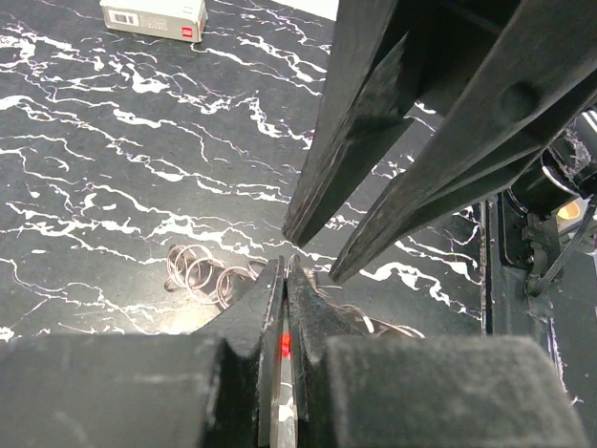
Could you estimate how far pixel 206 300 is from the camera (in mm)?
324

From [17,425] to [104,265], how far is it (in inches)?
12.86

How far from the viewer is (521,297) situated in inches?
15.39

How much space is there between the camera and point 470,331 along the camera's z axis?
360 millimetres

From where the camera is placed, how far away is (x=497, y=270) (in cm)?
40.0

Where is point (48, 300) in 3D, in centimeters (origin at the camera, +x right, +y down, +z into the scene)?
(-20.4, 6.2, 29.7)

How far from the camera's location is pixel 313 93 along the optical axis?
472mm

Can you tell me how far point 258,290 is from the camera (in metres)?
0.11

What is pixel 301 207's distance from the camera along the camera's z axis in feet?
0.42

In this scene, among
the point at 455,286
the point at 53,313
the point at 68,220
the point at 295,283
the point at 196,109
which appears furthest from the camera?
the point at 196,109

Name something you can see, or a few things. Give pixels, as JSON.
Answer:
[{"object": "thin white oval keyring", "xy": [292, 265]}]

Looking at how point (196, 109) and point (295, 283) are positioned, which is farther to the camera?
point (196, 109)

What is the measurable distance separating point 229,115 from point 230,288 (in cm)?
20.6

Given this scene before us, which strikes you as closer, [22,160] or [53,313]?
[53,313]

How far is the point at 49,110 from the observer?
38.3 centimetres

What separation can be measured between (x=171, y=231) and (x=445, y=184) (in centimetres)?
28.5

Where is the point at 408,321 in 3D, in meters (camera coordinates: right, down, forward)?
(0.103, 0.091, 0.352)

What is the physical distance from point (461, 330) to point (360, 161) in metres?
0.29
